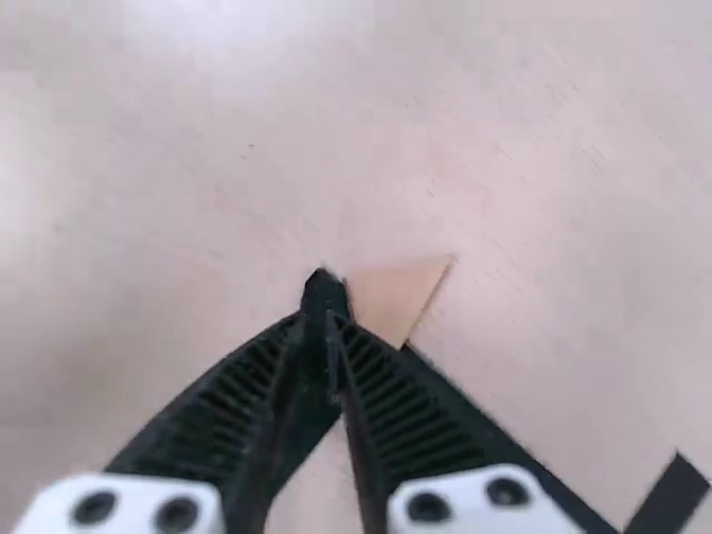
The tan triangle at (x=394, y=290) lies at roughly 0.163 m from the camera.
Depth-wise, point (x=359, y=20) exceeds point (x=67, y=454) by 0.022 m.
Point (x=176, y=381) is at a depth of 0.151 m.
The estimated depth of point (x=181, y=211) from the camera is 0.154 m.
When point (x=471, y=504) and point (x=169, y=160) are compared by camera distance, the farther is point (x=169, y=160).
Point (x=624, y=96) has a depth from the camera of 0.181 m.
